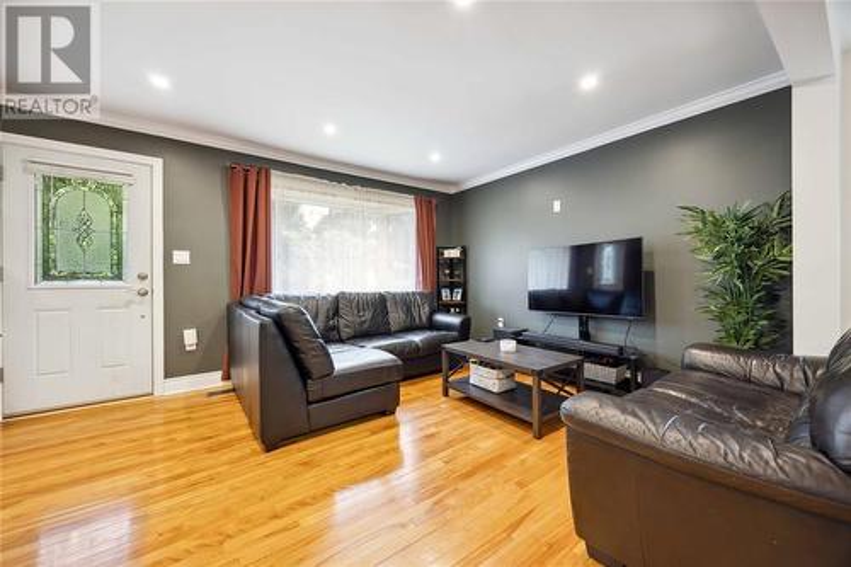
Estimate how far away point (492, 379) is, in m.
2.801
